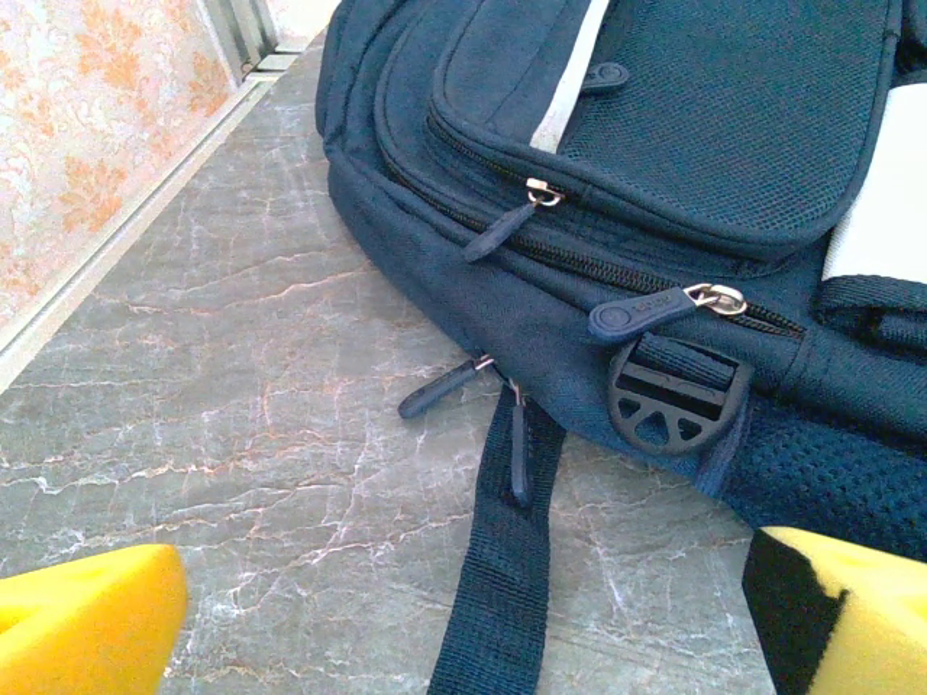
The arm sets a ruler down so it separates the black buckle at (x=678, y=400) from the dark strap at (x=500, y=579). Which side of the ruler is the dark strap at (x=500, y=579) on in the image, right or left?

Left.

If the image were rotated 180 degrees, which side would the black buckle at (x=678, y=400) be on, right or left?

Left.

